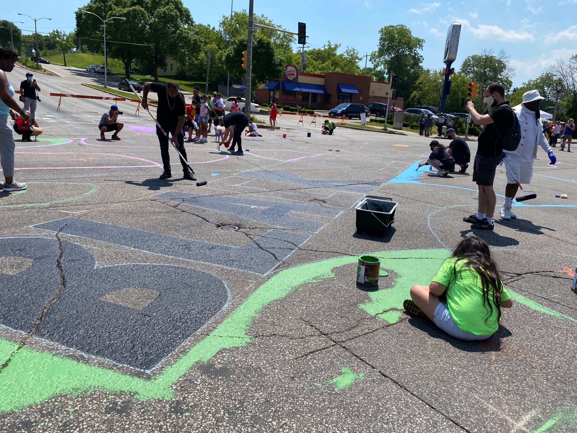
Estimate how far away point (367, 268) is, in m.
4.102
